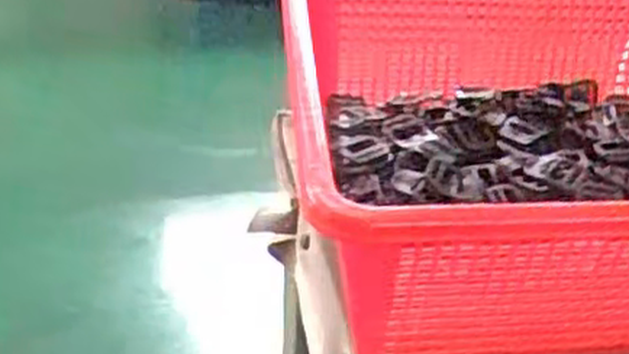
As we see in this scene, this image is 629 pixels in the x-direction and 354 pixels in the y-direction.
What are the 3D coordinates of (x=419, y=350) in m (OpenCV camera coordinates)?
(0.054, 0.089, 0.475)

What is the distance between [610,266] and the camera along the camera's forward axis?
429 millimetres

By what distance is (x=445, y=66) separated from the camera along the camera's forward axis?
0.73 meters

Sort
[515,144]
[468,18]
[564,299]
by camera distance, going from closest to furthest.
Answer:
1. [564,299]
2. [515,144]
3. [468,18]

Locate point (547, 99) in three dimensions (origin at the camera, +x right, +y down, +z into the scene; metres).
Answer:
(0.174, -0.058, 0.677)

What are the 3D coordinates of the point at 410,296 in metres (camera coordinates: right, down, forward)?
(0.046, 0.057, 0.438)

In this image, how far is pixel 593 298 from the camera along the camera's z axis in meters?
0.45

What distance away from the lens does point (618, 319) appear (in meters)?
0.47

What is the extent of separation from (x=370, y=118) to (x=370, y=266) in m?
0.26

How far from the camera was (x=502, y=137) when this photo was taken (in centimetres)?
63.7

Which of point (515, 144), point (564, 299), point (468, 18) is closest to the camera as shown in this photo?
point (564, 299)

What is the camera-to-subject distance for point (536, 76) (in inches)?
29.00

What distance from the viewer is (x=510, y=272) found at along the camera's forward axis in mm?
428

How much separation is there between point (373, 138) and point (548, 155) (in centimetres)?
11.9

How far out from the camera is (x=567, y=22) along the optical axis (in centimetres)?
69.5

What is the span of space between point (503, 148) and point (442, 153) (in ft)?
0.15

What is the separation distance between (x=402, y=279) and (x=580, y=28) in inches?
14.25

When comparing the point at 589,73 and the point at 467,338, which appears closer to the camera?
the point at 467,338

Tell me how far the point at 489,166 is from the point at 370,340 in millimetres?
186

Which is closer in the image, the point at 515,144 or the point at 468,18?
the point at 515,144

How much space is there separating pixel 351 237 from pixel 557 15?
377 mm

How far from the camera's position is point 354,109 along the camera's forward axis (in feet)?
2.17

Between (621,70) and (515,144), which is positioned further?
(621,70)
